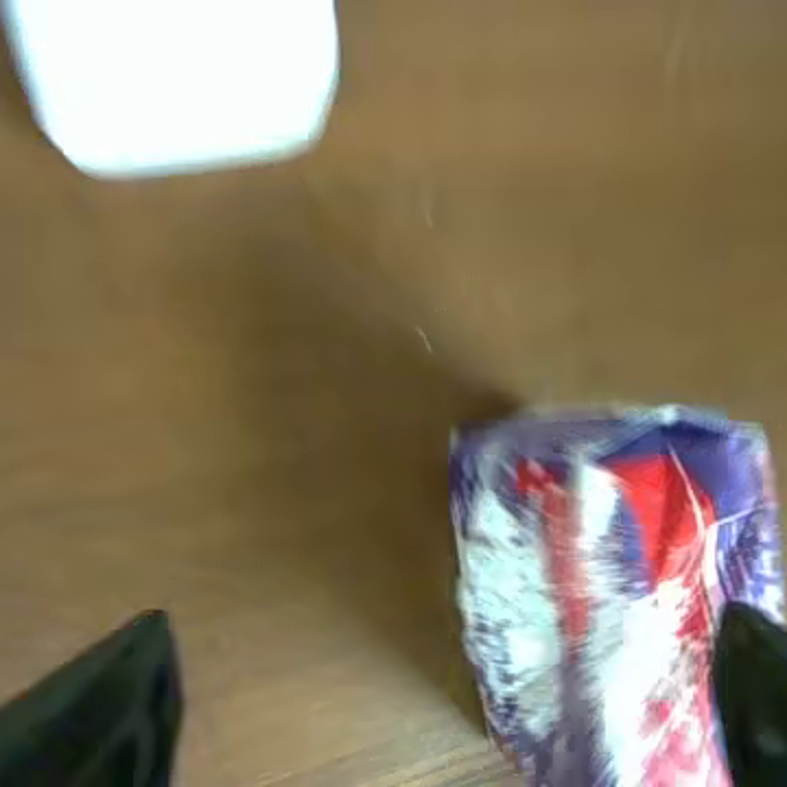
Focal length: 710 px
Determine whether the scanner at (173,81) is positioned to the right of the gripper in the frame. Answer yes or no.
no
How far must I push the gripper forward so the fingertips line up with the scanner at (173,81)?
0.162 m
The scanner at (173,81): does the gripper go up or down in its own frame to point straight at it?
up
